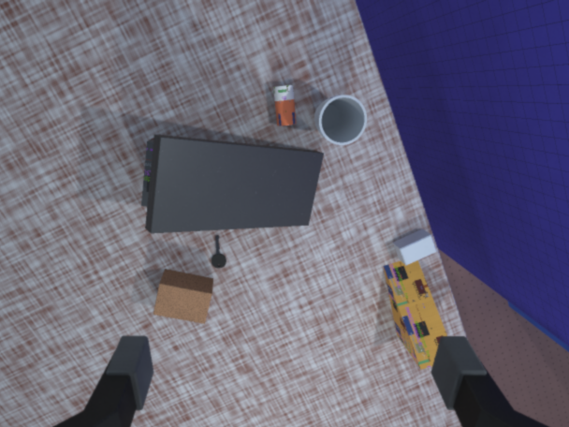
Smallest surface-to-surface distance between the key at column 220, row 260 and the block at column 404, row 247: 0.257 m
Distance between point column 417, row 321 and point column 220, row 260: 0.311 m
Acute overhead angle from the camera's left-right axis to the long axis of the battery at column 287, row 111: 84 degrees
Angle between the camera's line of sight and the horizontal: 72 degrees
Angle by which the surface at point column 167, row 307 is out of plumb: 90 degrees
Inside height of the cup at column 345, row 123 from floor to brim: 0.078 m
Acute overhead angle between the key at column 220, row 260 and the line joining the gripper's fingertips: 89 degrees
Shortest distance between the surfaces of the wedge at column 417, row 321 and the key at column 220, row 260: 0.246 m
